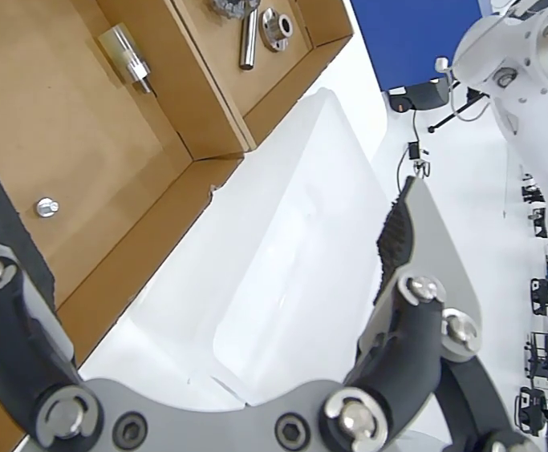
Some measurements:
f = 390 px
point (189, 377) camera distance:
14.2 in
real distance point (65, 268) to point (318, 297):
13.8 in
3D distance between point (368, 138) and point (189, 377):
20.7 in
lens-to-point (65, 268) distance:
10.3 in
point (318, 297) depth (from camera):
21.3 in
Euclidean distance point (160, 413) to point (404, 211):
3.1 in
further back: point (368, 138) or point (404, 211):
Point (368, 138)
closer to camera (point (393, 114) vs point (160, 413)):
Point (160, 413)
